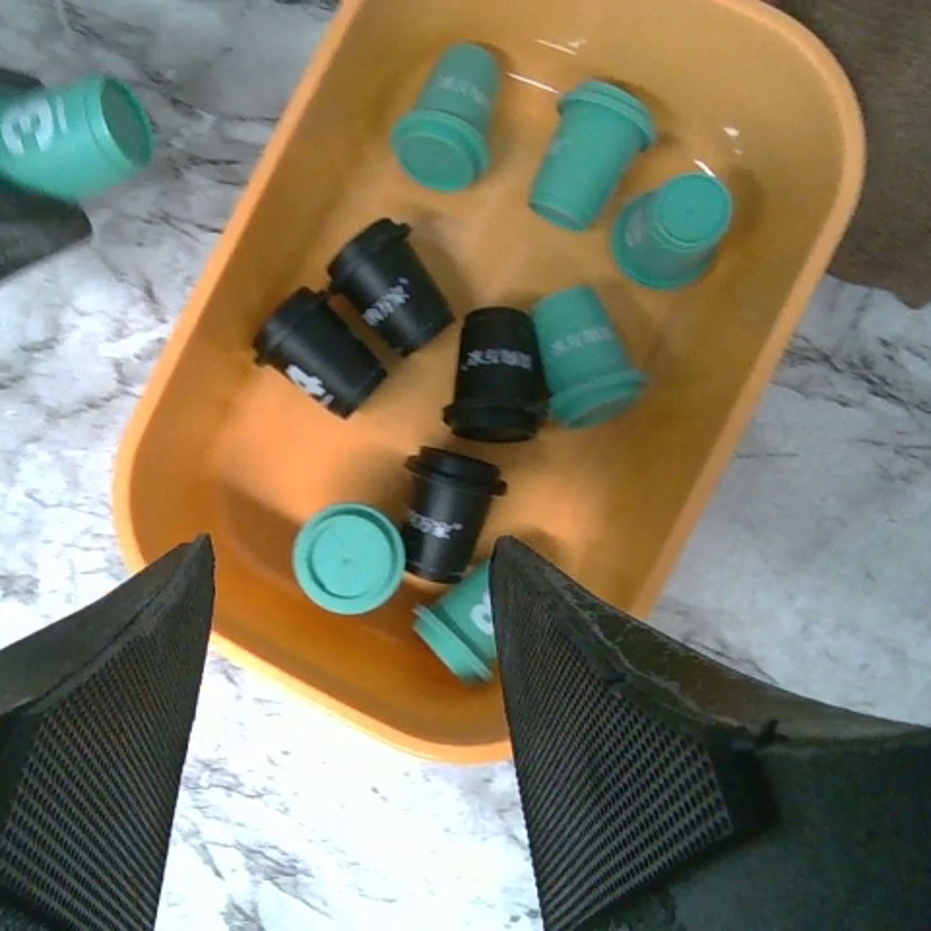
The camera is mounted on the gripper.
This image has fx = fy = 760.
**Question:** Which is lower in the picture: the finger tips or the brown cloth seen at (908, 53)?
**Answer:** the finger tips

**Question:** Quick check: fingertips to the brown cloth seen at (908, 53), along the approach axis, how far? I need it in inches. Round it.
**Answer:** 6 inches

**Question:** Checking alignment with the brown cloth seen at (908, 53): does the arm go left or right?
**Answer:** right

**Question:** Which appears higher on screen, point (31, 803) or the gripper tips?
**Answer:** the gripper tips

